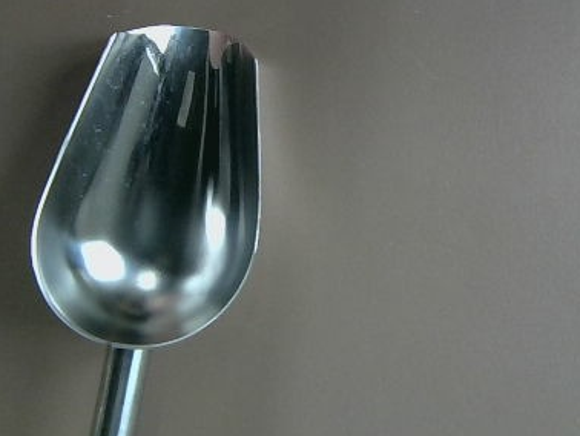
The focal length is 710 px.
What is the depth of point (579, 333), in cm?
34.4
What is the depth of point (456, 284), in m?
0.345
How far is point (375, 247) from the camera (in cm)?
34.6
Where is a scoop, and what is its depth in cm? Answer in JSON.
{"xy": [149, 211], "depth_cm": 32.7}
